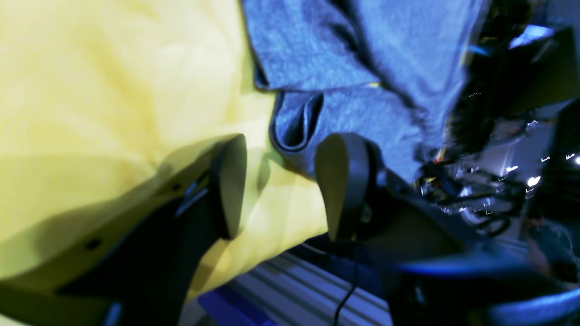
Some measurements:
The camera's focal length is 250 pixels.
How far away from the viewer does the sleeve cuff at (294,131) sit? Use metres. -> 0.141 m
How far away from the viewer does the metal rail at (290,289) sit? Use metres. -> 0.288 m
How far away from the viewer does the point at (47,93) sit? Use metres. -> 0.062 m
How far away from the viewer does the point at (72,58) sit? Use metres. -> 0.064 m
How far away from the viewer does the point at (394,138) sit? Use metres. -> 0.314 m
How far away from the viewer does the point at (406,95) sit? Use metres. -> 0.283 m
